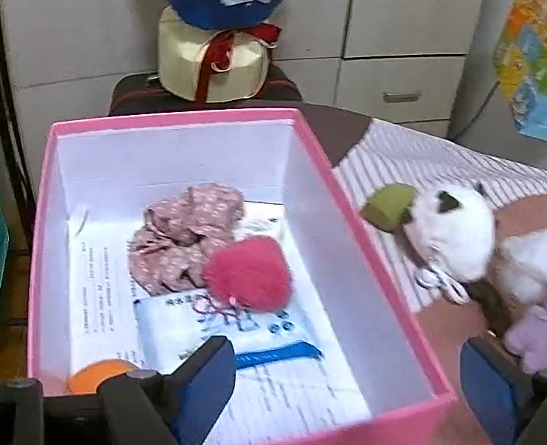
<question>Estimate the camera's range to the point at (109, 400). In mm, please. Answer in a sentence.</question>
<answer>The point at (109, 400) lies at roughly 91 millimeters from the camera.</answer>
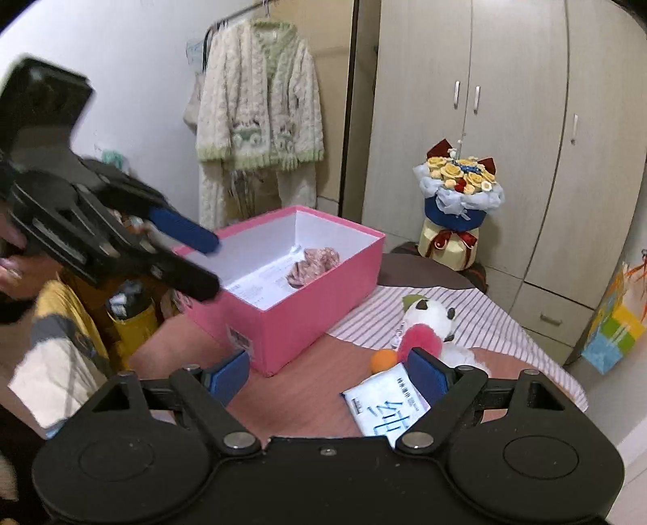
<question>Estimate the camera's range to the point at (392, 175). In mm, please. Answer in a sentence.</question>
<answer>The point at (392, 175) lies at roughly 1083 millimeters from the camera.</answer>
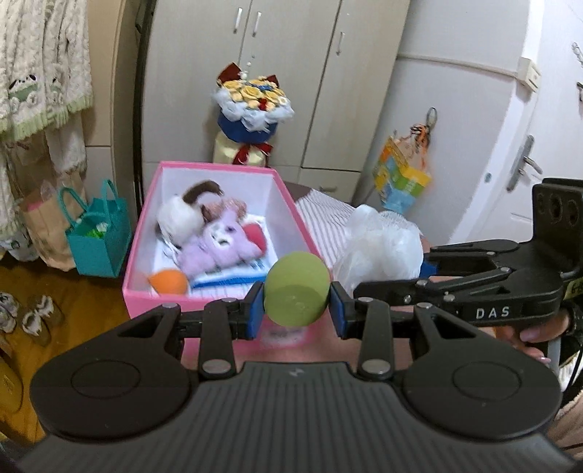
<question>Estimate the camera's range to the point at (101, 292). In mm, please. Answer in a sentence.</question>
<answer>The point at (101, 292) lies at roughly 960 millimeters from the camera.</answer>
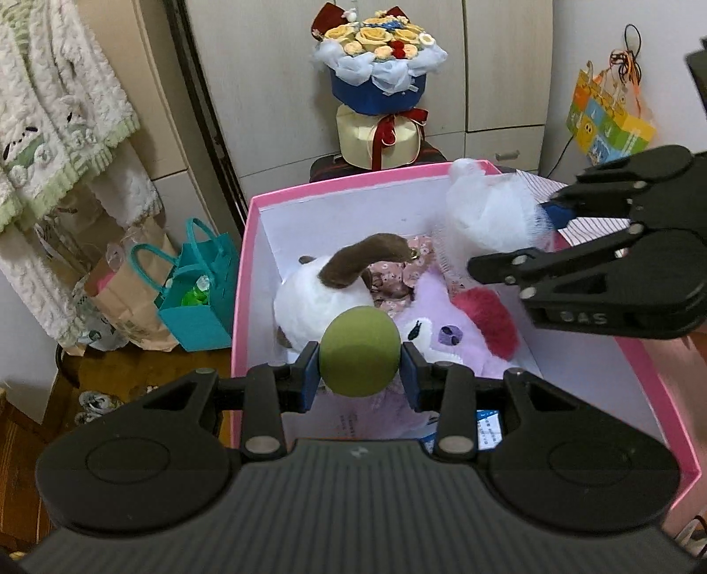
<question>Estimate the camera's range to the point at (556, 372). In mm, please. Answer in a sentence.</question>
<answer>The point at (556, 372) lies at roughly 205 millimeters from the camera.</answer>
